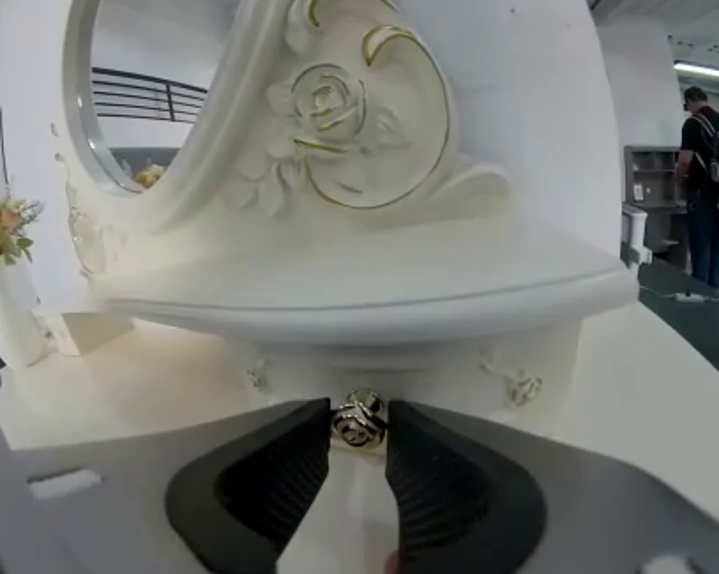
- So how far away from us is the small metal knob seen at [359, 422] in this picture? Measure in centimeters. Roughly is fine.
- ~10 centimeters.
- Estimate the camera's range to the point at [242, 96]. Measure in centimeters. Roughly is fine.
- ~18 centimeters.
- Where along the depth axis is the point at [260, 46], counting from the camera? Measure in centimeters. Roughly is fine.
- ~16 centimeters.
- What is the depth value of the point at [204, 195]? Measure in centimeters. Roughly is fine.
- ~24 centimeters.
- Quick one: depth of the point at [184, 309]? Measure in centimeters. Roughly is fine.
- ~12 centimeters.
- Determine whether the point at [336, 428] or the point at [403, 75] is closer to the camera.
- The point at [336, 428].
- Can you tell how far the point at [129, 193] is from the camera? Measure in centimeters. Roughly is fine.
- ~30 centimeters.
